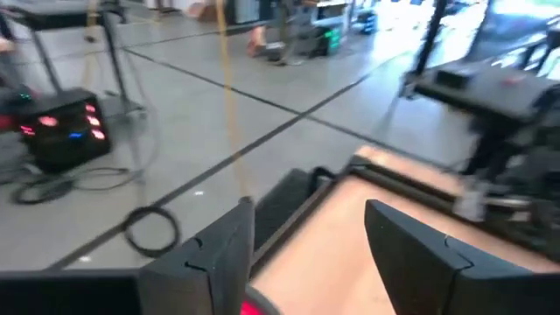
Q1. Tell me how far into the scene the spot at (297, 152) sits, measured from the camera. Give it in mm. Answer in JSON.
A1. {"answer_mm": 2485}

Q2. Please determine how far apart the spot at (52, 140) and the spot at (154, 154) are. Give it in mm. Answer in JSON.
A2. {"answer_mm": 664}

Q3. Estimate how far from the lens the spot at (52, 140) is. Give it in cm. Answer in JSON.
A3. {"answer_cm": 188}

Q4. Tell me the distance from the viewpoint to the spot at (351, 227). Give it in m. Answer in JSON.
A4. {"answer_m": 0.65}

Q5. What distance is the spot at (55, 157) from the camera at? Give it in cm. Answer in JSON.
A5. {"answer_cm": 194}

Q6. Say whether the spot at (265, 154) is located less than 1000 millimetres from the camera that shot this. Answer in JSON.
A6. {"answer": false}

